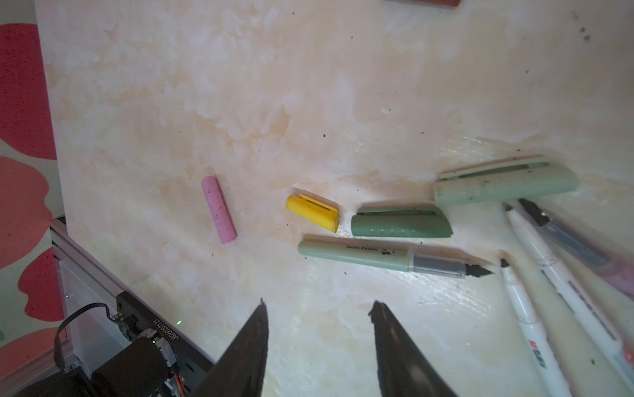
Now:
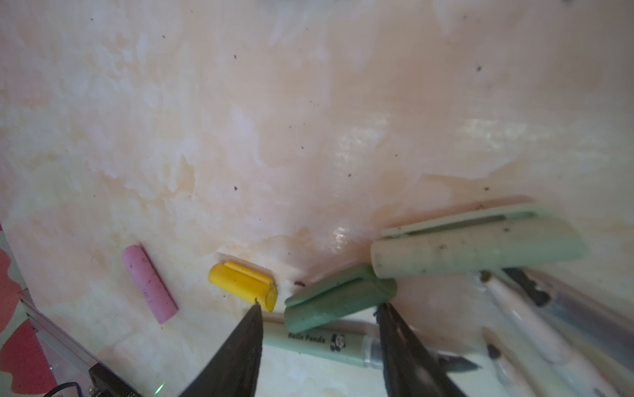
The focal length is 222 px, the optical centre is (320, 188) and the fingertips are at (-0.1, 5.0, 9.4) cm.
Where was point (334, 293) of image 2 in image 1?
[396, 215]
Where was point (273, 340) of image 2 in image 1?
[331, 252]
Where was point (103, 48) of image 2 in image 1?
[232, 12]
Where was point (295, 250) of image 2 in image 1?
[363, 188]
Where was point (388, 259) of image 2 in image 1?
[446, 190]
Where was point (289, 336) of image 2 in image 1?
[346, 247]
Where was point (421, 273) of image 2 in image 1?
[468, 200]
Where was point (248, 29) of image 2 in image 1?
[368, 20]
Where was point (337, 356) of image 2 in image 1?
[385, 264]
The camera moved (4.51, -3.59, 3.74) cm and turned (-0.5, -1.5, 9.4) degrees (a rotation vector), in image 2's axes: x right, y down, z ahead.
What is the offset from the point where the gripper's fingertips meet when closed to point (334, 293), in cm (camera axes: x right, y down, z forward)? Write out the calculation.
In image 1: (396, 215)
Lens distortion: small
Corrected for the turn = (396, 215) rotated by (0.5, 1.5, -9.4) degrees = (406, 200)
Parallax in y = 200 − 293 = -93 px
Pixels from centre = 200 − 188 = 12 px
Depth = (focal length × move down − pixels from centre × move ahead) / parallax = (222 × (-3.59) − 12 × 3.74) / (-93) = (-796.98 − 44.88) / (-93) = -841.86 / (-93) = 9.1 cm
Right of the camera ≈ 0.6 cm
Down from the camera ≈ 4.0 cm
From the fingertips = (right, down, depth) − fingertips = (0.6, 4.0, 9.1) − (-0.1, 5.0, 9.4) = (0.7, -1.0, -0.3) cm
Would the fingertips close on that exact spot? maybe
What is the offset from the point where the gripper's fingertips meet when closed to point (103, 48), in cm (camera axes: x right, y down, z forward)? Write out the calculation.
In image 1: (232, 12)
Lens distortion: small
Corrected for the turn = (232, 12) rotated by (0.5, 1.5, -9.4) degrees = (211, 27)
Parallax in x = 211 − 103 = 108 px
Pixels from centre = 211 − 320 = -109 px
Depth = (focal length × move right − pixels from centre × move ahead) / parallax = (222 × 4.51 − (-109) × 3.74) / 108 = (1001.22 − (-407.66)) / 108 = 1408.88 / 108 = 13.0 cm
Right of the camera ≈ -12.7 cm
Down from the camera ≈ -7.7 cm
From the fingertips = (right, down, depth) − fingertips = (-12.7, -7.7, 13.0) − (-0.1, 5.0, 9.4) = (-12.6, -12.7, 3.6) cm
Would the fingertips close on that exact spot? no
